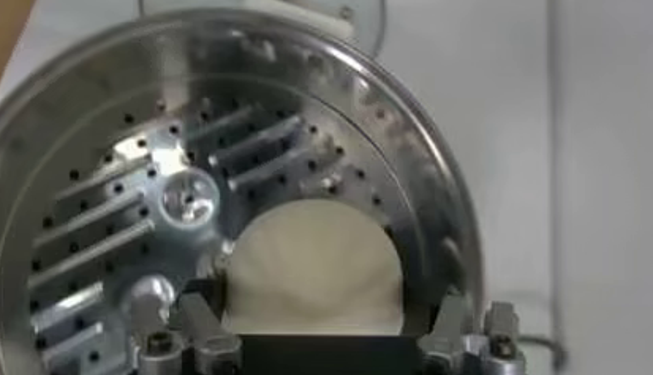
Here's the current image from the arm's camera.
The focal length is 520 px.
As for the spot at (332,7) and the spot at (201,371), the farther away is the spot at (332,7).
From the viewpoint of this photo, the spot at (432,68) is 0.60 m away.
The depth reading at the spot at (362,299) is 0.23 m.
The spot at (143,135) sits 0.36 m from the camera.
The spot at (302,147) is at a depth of 0.38 m.
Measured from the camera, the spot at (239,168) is 0.37 m away.
